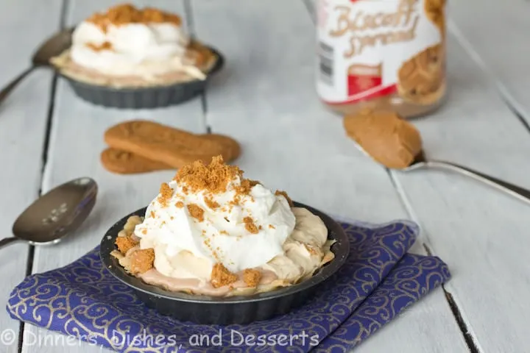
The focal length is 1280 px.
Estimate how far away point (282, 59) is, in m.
0.968
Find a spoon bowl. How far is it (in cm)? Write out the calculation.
Location: (55, 213)
Opposite edges: (0, 246), (96, 185)
Size in the image = √((96 − 0)² + (246 − 185)²) = 114 px
True size ≈ 6.2 cm
Distance = focal length × true size ÷ size in the image = 1280 × 6.2 ÷ 114 = 69.6 cm
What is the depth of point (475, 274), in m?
0.651
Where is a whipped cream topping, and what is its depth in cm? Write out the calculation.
Location: (216, 229)
Opposite edges: (138, 236), (295, 221)
Size in the image = √((295 − 138)² + (236 − 221)²) = 158 px
True size ≈ 7.3 cm
Distance = focal length × true size ÷ size in the image = 1280 × 7.3 ÷ 158 = 59.1 cm
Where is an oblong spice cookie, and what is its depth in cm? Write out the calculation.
Location: (162, 143)
Opposite edges: (106, 133), (225, 154)
Size in the image = √((225 − 106)² + (154 − 133)²) = 121 px
True size ≈ 7.3 cm
Distance = focal length × true size ÷ size in the image = 1280 × 7.3 ÷ 121 = 77.2 cm
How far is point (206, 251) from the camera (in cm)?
58.9
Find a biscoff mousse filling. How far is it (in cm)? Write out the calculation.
Location: (222, 235)
Opposite edges: (121, 233), (333, 242)
Size in the image = √((333 − 121)² + (242 − 233)²) = 212 px
True size ≈ 9.9 cm
Distance = focal length × true size ÷ size in the image = 1280 × 9.9 ÷ 212 = 59.8 cm
